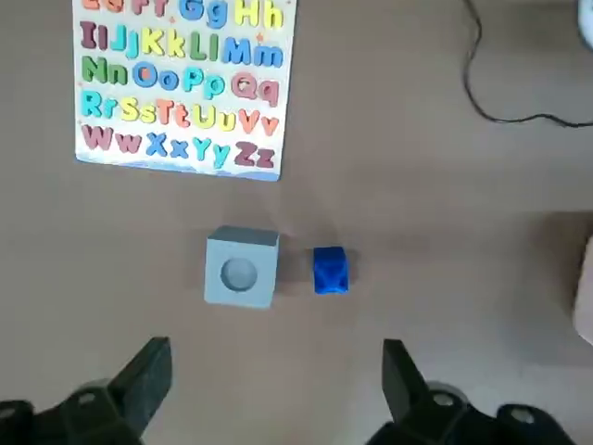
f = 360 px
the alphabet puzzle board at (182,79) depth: 19.5 in
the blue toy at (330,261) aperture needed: 1.8 in
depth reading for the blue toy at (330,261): 19.4 in
